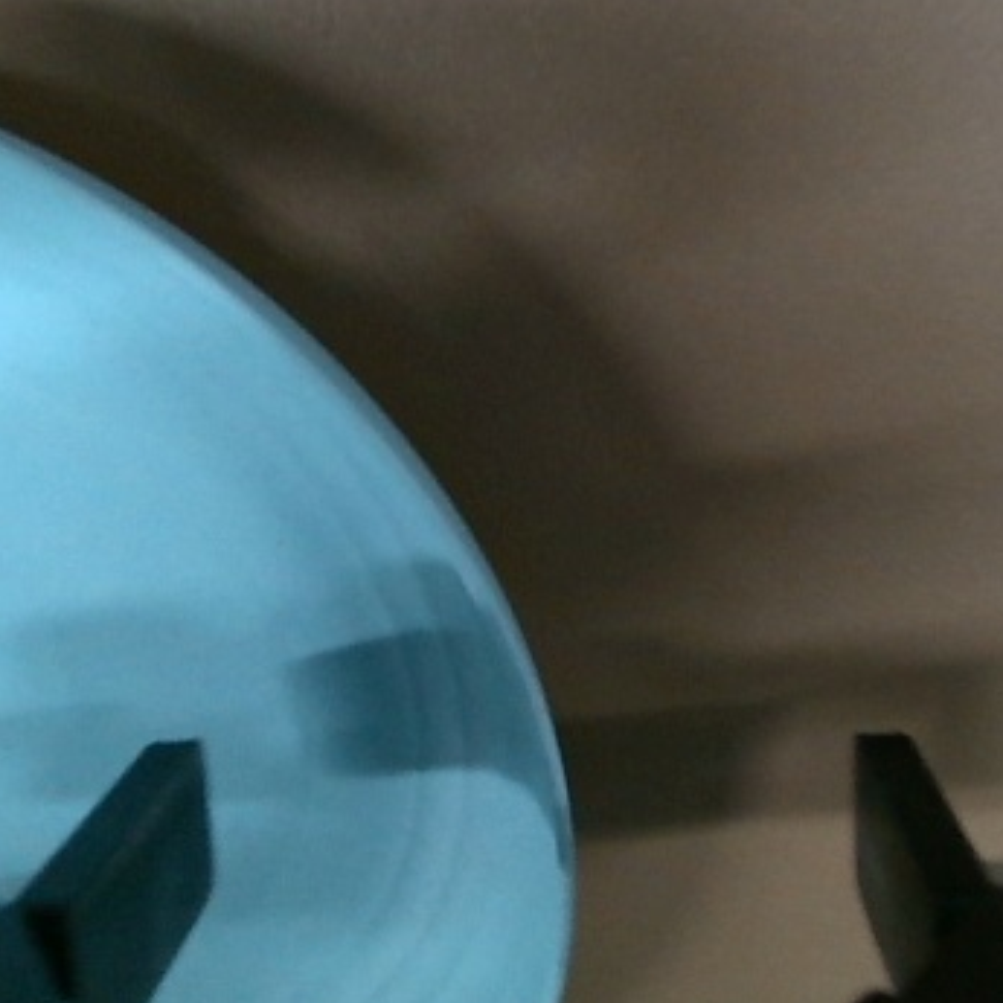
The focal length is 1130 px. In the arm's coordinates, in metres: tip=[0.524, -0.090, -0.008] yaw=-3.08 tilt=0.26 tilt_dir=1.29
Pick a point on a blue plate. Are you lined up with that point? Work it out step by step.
Blue plate: at (21, 516)
Going straight down, the gripper lands at: (535, 754)
Gap right in the picture ≈ -0.069 m
Gap up in the picture ≈ 0.039 m
Picture right, in the arm's axes = (cos(yaw), sin(yaw)) = (cos(-3.08), sin(-3.08)) = (-0.998, -0.062)
Picture up, in the arm's axes = (-sin(yaw), cos(yaw)) = (0.062, -0.998)
Move = gap right * picture right + gap up * picture up = -0.069 * (-0.998, -0.062) + 0.039 * (0.062, -0.998) = (0.071, -0.035) m
New position = tip + move = (0.524, -0.090) + (0.071, -0.035) = (0.595, -0.125) m
Distance to move = sqrt(0.071^2 + (-0.035)^2) = 0.079 m
Lined up (within 0.02 m)? 0.079 >= 0.02, so no
